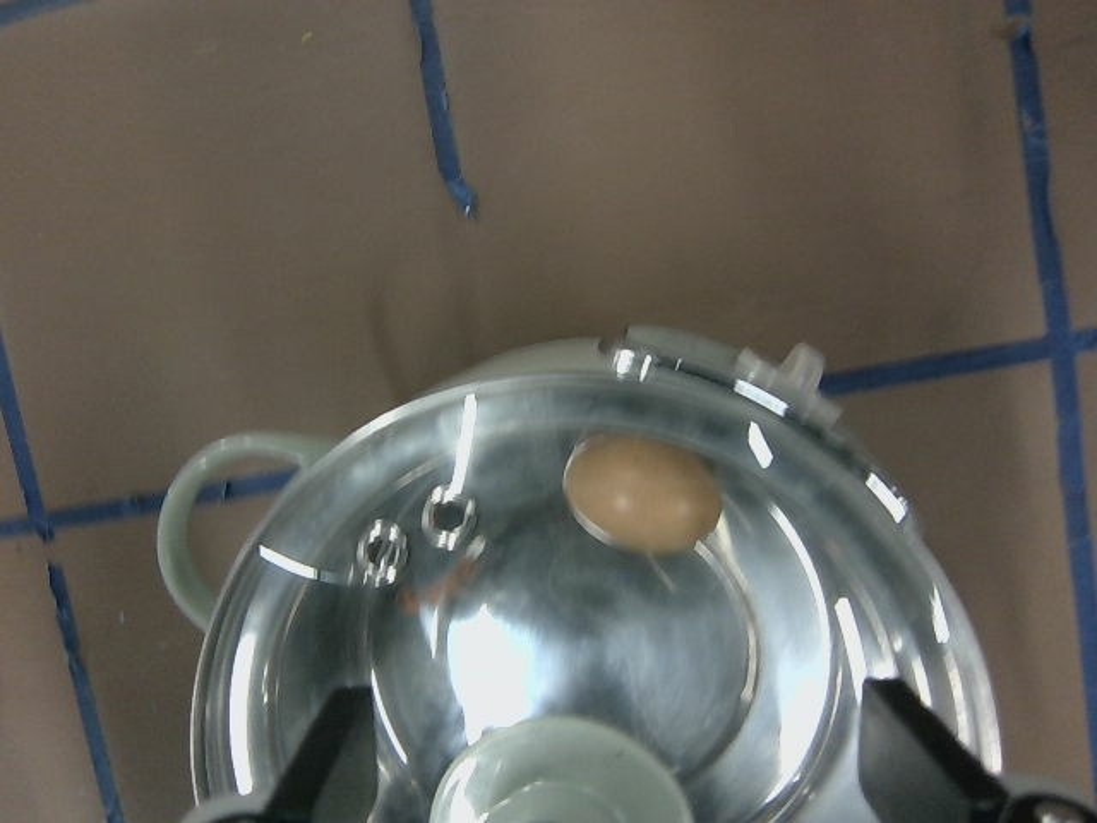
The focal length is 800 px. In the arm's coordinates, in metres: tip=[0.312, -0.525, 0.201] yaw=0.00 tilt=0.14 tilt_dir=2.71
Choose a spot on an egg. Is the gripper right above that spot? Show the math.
Egg: at (641, 492)
Spot straight below the gripper: (631, 549)
Gap right in the image ~ 0.004 m
Gap up in the image ~ 0.022 m
Image right, in the arm's axes = (cos(yaw), sin(yaw)) = (cos(0.00), sin(0.00)) = (1.000, 0.000)
Image up, in the arm's axes = (-sin(yaw), cos(yaw)) = (0.000, 1.000)
Move = gap right * image right + gap up * image up = 0.004 * (1.000, 0.000) + 0.022 * (0.000, 1.000) = (0.004, 0.022) m
Target = tip + move = (0.312, -0.525) + (0.004, 0.022) = (0.316, -0.503) m
Length of the move = sqrt(0.004**2 + 0.022**2) = 0.022 m
Lined up (within 0.02 m)? 0.022 >= 0.02, so no
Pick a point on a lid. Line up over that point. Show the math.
Lid: at (436, 566)
Spot straight below the gripper: (631, 549)
Gap right in the image ~ -0.080 m
Gap up in the image ~ -0.013 m
Image right, in the arm's axes = (cos(yaw), sin(yaw)) = (cos(0.00), sin(0.00)) = (1.000, 0.000)
Image up, in the arm's axes = (-sin(yaw), cos(yaw)) = (0.000, 1.000)
Move = gap right * image right + gap up * image up = -0.080 * (1.000, 0.000) + (-0.013) * (0.000, 1.000) = (-0.080, -0.013) m
Target = tip + move = (0.312, -0.525) + (-0.080, -0.013) = (0.232, -0.538) m
Length of the move = sqrt((-0.080)**2 + (-0.013)**2) = 0.081 m
Lined up already (within 0.02 m)? 0.081 >= 0.02, so no
